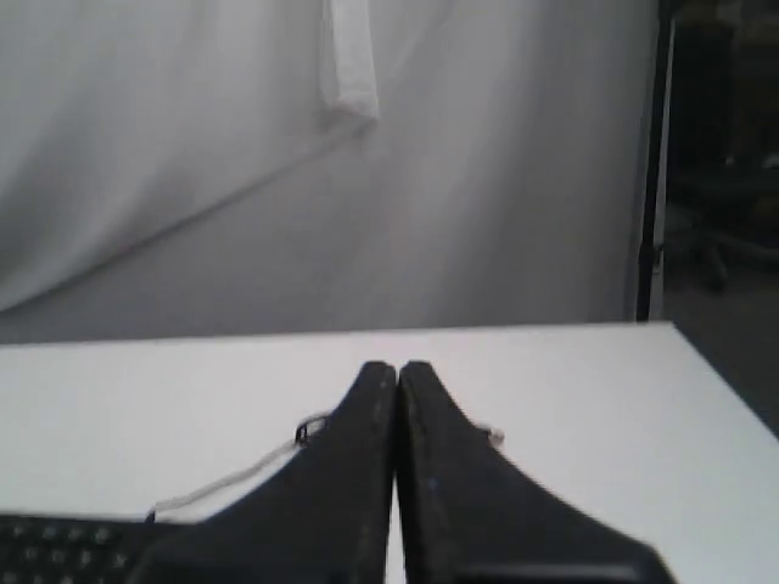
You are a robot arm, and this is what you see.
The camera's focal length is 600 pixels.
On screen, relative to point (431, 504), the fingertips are higher.
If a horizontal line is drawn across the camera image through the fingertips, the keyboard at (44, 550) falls below it.
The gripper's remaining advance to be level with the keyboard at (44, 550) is 20.1 cm.
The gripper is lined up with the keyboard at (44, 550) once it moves 22.0 cm left and 23.1 cm down.
